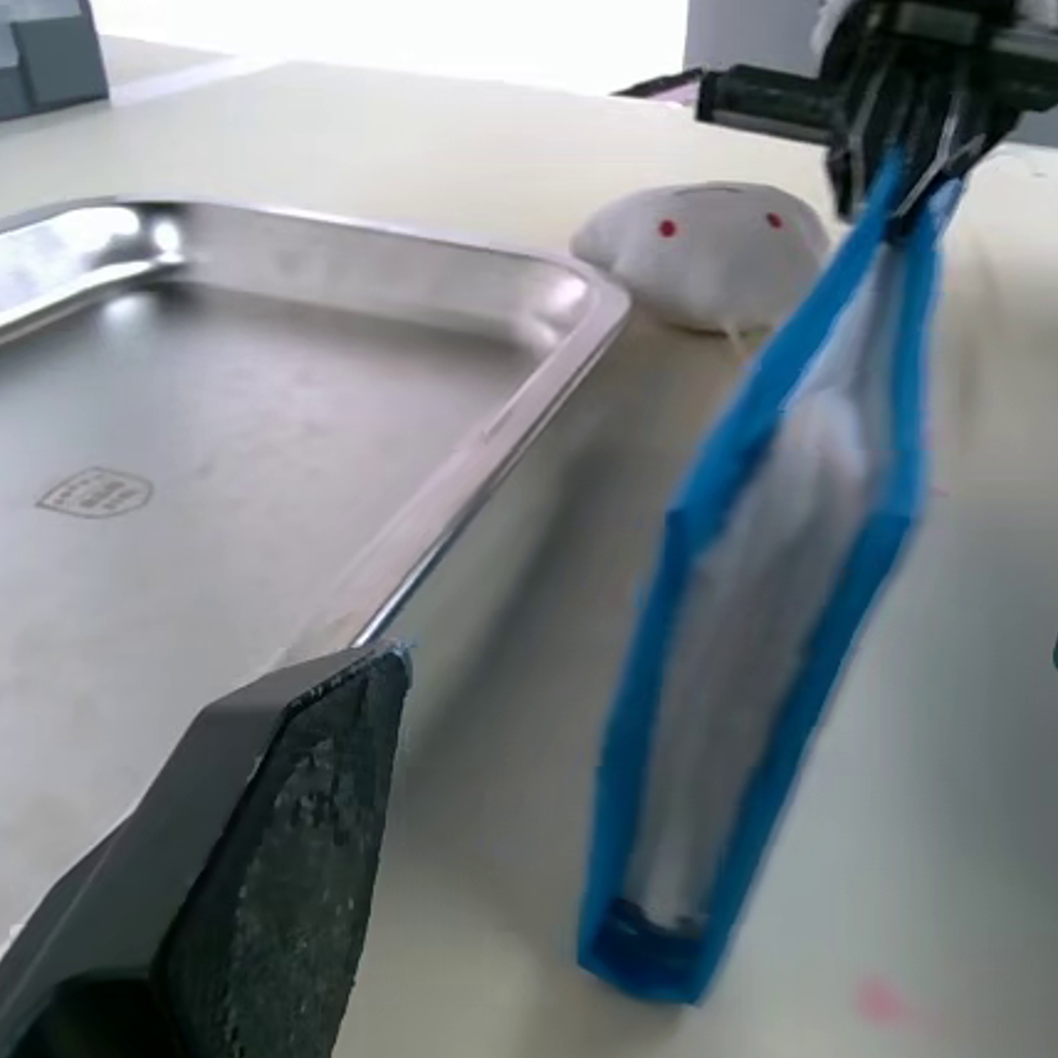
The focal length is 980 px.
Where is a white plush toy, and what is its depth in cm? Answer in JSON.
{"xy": [723, 258], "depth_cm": 30.9}
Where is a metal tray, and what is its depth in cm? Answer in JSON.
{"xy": [174, 443], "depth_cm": 25.8}
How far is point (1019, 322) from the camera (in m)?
0.382
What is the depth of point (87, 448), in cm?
25.3
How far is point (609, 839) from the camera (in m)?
0.129
